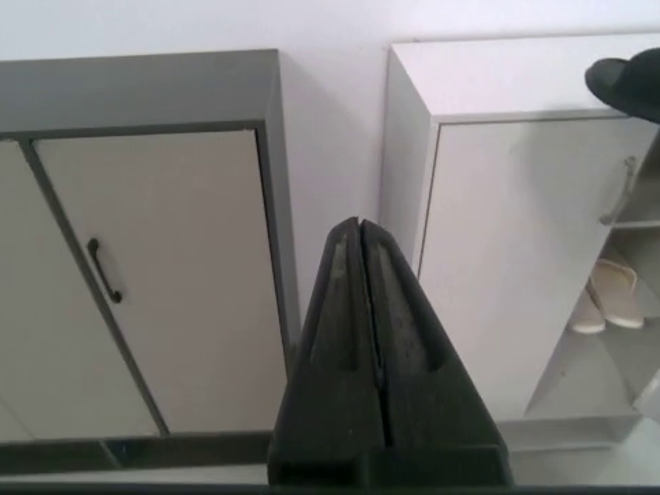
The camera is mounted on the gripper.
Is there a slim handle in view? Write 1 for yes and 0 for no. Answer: 1
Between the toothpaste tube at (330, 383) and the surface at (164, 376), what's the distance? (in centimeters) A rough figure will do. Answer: There isn't a toothpaste tube in this view.
